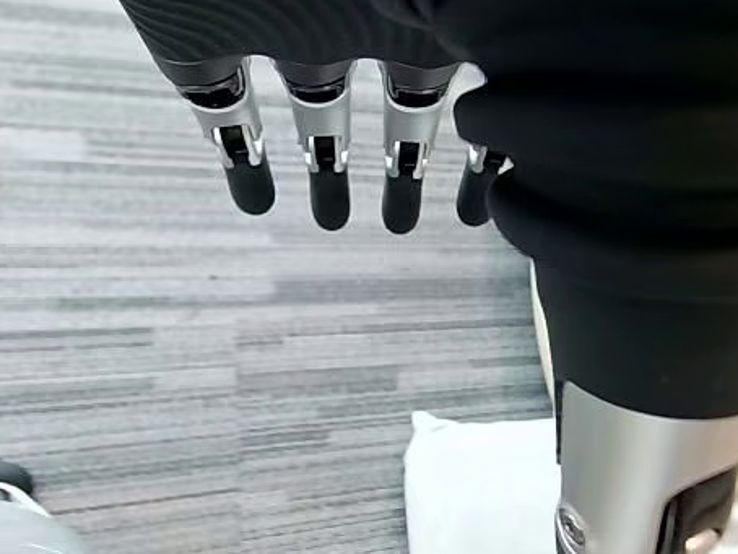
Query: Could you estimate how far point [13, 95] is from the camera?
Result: Around 25.1 in.
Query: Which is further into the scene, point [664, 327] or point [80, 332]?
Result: My answer is point [80, 332].
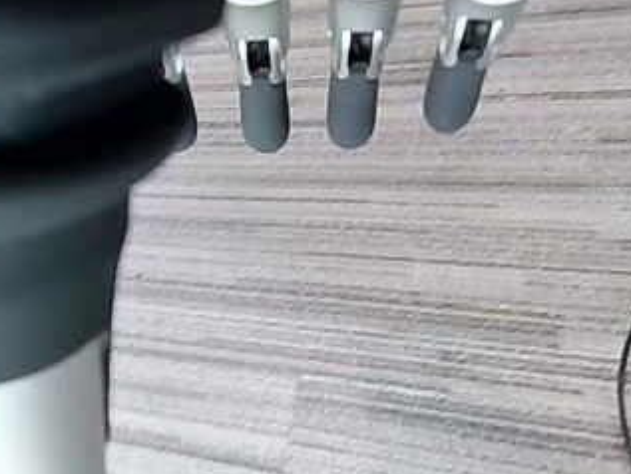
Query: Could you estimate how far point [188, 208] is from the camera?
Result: Around 29.0 in.
